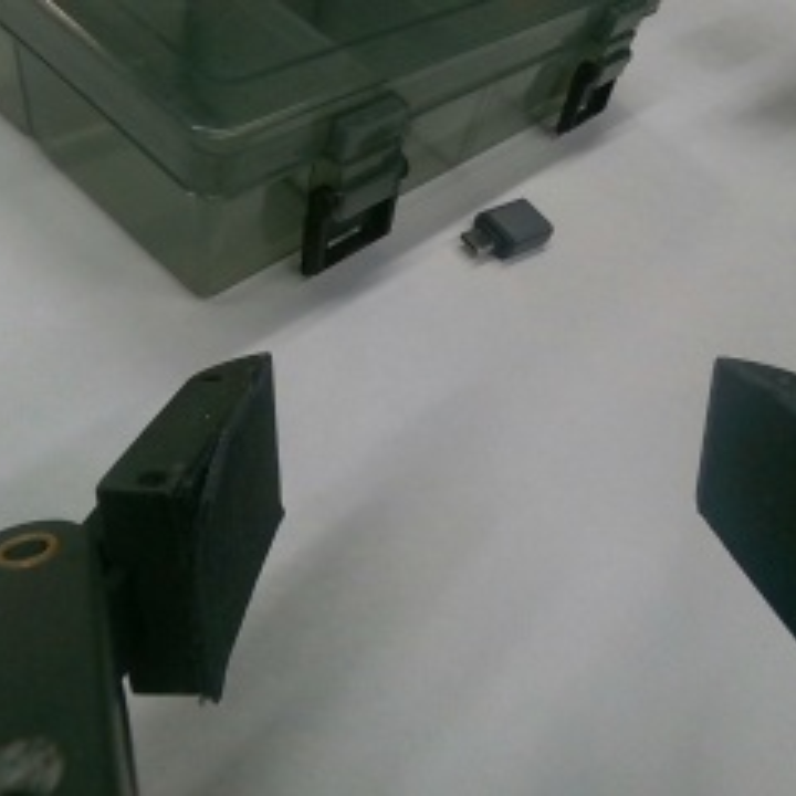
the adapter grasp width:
15 millimeters
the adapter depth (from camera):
196 millimeters
